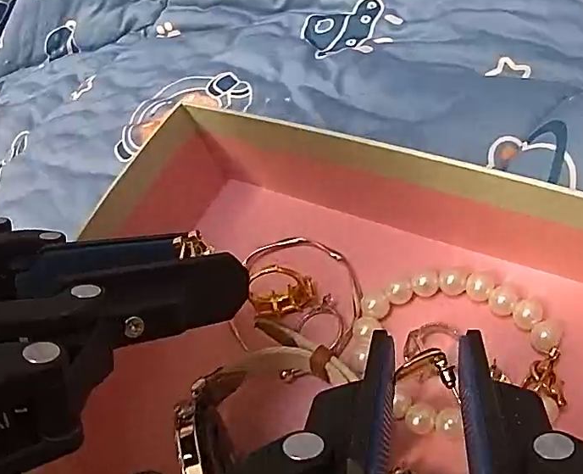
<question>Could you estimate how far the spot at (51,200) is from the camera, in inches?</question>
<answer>About 10.8 inches.</answer>
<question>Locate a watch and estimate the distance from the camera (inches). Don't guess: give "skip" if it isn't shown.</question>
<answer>(195,426), 5.6 inches</answer>
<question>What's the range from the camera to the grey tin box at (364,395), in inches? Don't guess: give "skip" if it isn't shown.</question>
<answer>skip</answer>
